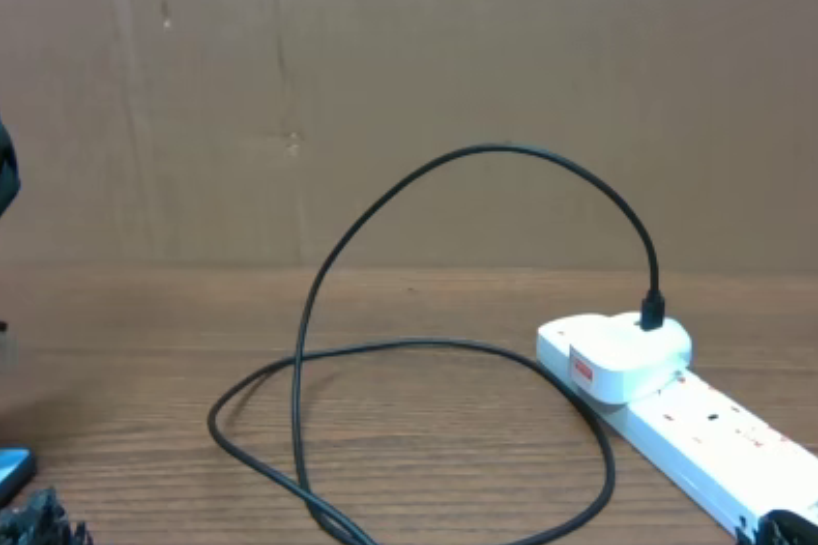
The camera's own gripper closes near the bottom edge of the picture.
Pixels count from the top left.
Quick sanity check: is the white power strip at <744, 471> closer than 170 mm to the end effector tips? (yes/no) No
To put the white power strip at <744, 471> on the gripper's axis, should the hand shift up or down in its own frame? Down
